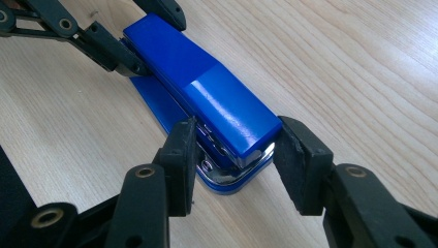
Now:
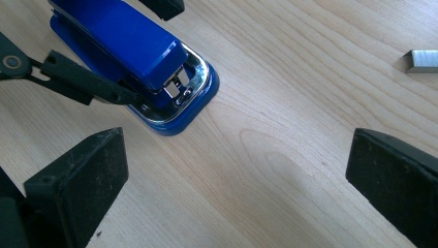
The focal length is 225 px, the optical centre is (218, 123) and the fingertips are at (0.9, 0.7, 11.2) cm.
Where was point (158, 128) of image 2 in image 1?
[215, 187]
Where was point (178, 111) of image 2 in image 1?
[239, 175]
